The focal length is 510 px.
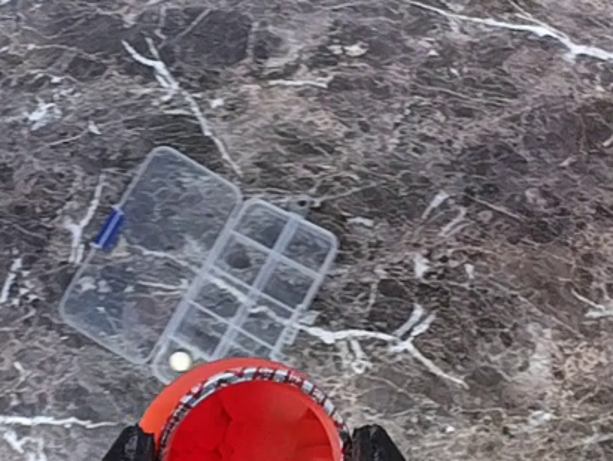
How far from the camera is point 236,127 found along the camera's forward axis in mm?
352

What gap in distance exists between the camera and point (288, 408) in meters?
0.101

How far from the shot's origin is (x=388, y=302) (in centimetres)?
30.6

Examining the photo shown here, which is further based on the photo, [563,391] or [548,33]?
[548,33]

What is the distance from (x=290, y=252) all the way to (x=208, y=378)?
0.219 metres

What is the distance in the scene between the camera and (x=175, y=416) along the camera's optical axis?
3.59 inches

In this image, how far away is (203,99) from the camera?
362 mm

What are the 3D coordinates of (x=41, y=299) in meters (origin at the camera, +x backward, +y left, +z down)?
(-0.333, 0.190, 0.053)

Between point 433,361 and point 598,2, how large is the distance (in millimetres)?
314

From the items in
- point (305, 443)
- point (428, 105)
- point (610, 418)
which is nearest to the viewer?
point (305, 443)

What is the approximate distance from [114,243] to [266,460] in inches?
10.75

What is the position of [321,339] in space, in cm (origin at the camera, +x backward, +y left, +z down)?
(-30.5, -1.0, 6.6)

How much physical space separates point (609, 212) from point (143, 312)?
0.316m

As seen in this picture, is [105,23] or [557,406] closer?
[557,406]

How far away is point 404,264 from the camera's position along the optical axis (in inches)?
12.24

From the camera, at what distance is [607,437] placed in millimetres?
263

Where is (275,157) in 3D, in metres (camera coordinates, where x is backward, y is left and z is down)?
(-0.342, 0.021, -0.049)

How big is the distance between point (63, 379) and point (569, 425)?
32.8 centimetres

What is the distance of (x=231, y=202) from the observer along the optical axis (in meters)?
0.336

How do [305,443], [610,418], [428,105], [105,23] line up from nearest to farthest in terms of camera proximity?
[305,443], [610,418], [428,105], [105,23]

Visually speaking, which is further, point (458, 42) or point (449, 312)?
point (458, 42)

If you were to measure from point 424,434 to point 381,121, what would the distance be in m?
0.203

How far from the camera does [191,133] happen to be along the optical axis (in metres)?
0.356
